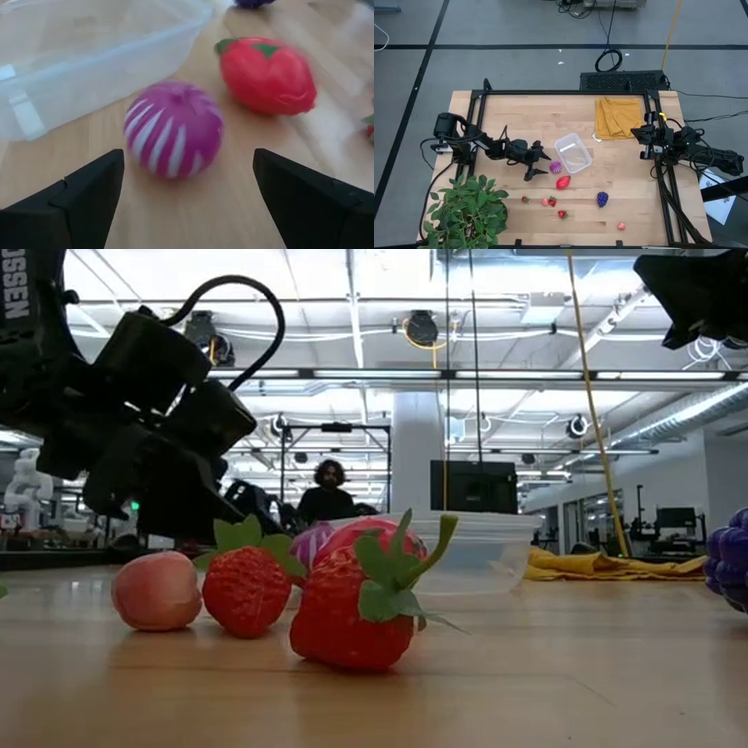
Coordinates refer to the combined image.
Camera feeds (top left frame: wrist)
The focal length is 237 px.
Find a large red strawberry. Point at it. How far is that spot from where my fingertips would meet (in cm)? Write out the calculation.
Where the fingertips would meet: at (190, 161), depth ≈ 11.0 cm
Large red strawberry: at (268, 74), depth ≈ 14.3 cm
Ahead = object depth − fingertip depth = 14.3 − 11.0 = 3.3 cm
Right of the fingertips ≈ 5.1 cm
Down from the fingertips ≈ -4.7 cm
Total distance = √(ahead² + right² + down²) = √(3.3² + 5.1² + (-4.7)²) = 7.7 cm
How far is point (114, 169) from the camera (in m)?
0.092
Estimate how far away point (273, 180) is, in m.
0.090
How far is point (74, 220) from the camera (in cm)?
6.3
